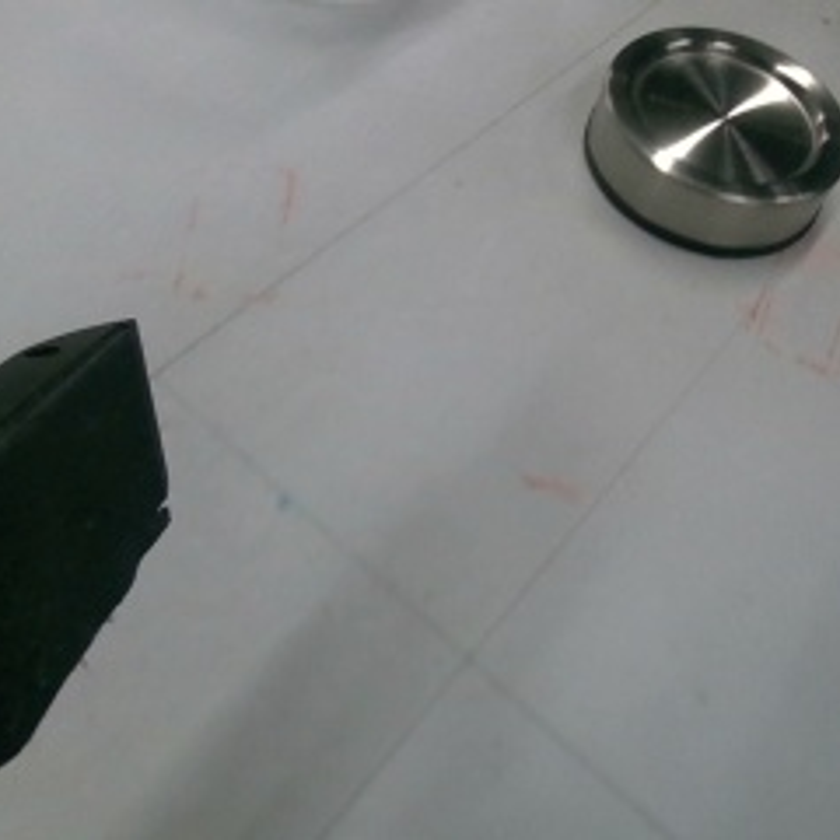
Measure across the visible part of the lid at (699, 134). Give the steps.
True size ≈ 6.8 cm
Opposite edges: (598, 94), (832, 188)
Size in the image = √((832 − 598)² + (188 − 94)²) = 252 px
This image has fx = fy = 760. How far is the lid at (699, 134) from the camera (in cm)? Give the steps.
Depth = focal length × true size / size in the image = 760 × 6.8 / 252 = 20.5 cm
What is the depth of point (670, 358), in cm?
19.1
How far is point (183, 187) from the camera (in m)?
0.195
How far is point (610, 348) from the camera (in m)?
0.190
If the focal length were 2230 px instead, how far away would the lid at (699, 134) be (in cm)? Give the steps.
Depth = focal length × true size / size in the image = 2230 × 6.8 / 252 = 60.2 cm
